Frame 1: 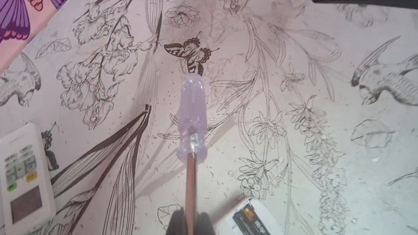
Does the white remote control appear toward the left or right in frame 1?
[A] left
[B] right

[A] left

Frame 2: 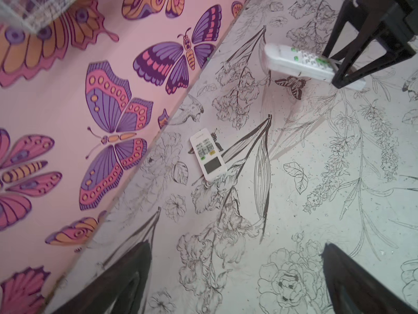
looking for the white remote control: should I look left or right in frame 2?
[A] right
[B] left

[A] right

